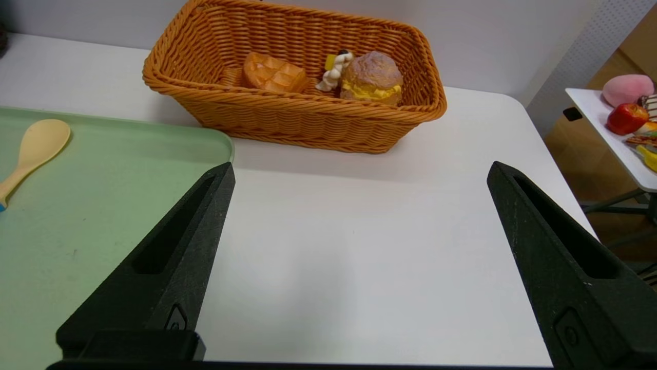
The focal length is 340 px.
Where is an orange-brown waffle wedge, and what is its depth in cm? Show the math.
Position in the image: (272, 75)
Endpoints: (243, 68), (307, 78)
Span in pixels = √((307 − 243)² + (78 − 68)²) = 65 px
Physical span ≈ 7.7 cm
Distance = focal length × physical span ÷ span in pixels = 340 × 7.7 ÷ 65 = 40.3 cm
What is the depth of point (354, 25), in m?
0.437
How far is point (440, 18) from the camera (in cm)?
44.6
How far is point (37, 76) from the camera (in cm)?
41.8
